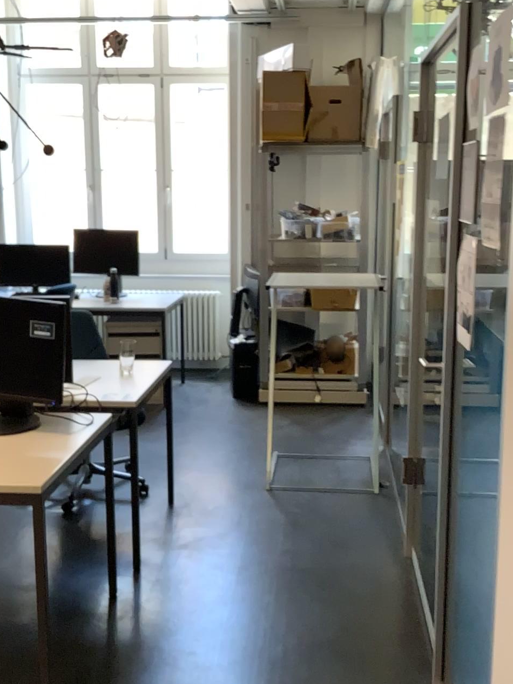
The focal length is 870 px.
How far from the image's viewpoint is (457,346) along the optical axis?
2.46m

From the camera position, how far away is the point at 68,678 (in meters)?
2.81

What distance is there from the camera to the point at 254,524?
13.4 feet

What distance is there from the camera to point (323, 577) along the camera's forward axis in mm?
3555

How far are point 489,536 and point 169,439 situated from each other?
7.80 feet

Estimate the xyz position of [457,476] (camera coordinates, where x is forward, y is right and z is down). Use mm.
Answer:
(2527, 585, 391)

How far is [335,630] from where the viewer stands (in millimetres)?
3136

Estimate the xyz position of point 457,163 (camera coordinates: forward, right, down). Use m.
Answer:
(2.51, 0.58, -0.51)

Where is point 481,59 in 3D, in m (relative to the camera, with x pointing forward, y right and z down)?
(2.31, 0.60, -0.76)

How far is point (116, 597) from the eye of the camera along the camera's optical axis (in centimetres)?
333

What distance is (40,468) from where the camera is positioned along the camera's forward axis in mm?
2638

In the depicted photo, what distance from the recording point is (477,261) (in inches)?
91.0

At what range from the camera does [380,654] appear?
9.76 ft
